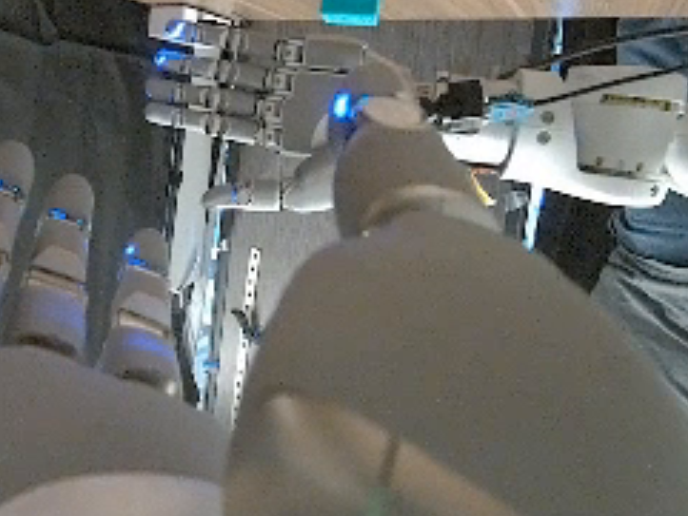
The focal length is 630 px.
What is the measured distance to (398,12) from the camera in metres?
0.906

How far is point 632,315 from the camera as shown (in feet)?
4.536

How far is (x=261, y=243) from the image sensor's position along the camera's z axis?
7.509ft

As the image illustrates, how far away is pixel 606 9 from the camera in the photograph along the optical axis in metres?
0.840

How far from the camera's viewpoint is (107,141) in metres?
1.016

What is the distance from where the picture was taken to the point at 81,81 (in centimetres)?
92.9

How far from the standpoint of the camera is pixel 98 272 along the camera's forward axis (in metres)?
1.091

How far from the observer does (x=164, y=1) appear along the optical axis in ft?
2.879

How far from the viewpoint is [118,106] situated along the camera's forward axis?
3.333ft
